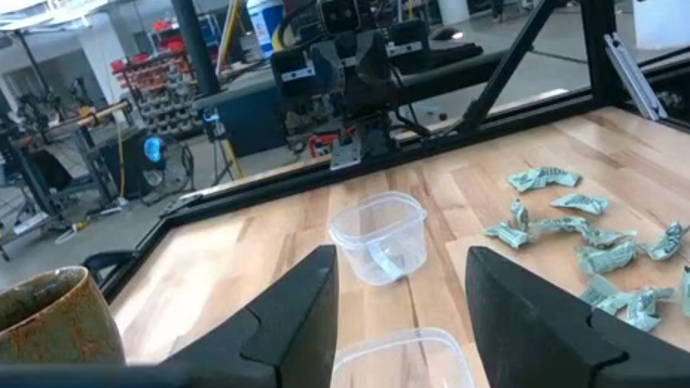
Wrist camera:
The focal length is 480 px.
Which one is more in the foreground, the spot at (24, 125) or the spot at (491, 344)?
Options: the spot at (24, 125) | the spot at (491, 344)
the spot at (491, 344)

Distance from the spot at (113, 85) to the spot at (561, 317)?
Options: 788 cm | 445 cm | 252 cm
445 cm

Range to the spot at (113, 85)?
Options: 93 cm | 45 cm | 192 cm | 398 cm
398 cm

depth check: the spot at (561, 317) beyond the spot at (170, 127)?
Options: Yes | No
No

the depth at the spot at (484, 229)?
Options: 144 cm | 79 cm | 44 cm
44 cm

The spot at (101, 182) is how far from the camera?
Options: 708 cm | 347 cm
347 cm

